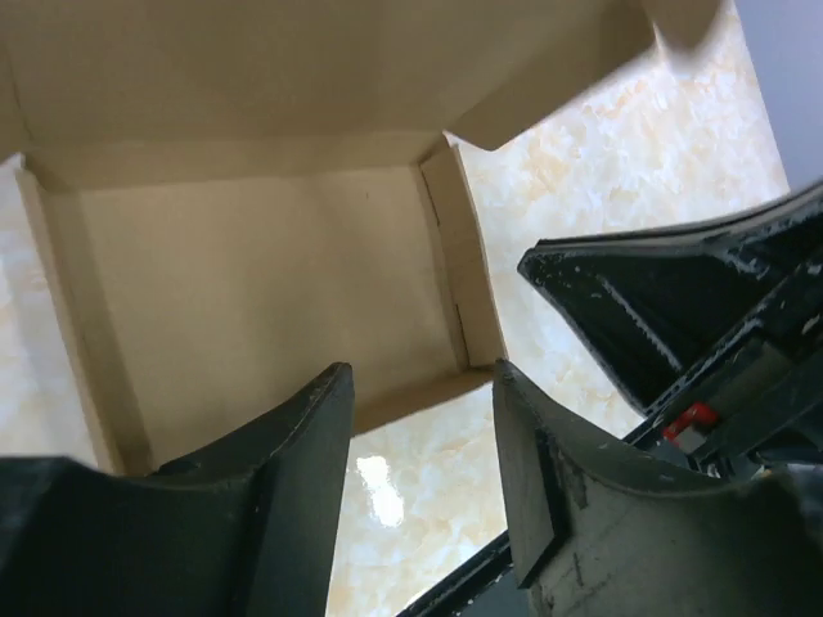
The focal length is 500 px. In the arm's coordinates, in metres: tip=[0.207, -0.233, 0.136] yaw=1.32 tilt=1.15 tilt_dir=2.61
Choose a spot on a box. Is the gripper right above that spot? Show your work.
Box: pixel (250, 206)
Where the gripper would land: (294, 388)
Offset right in the picture ≈ -0.029 m
Offset up in the picture ≈ 0.090 m
Picture right, in the arm's axes = (cos(yaw), sin(yaw)) = (cos(1.32), sin(1.32)) = (0.248, 0.969)
Picture up, in the arm's axes = (-sin(yaw), cos(yaw)) = (-0.969, 0.248)
Move = offset right · picture right + offset up · picture up = -0.029 · (0.248, 0.969) + 0.090 · (-0.969, 0.248) = (-0.094, -0.006) m
Goal = tip + move = (0.207, -0.233) + (-0.094, -0.006) = (0.113, -0.239) m
Length of the move = √((-0.094)² + (-0.006)²) = 0.094 m
Lined up (within 0.02 m)? 0.094 ≥ 0.02, so no
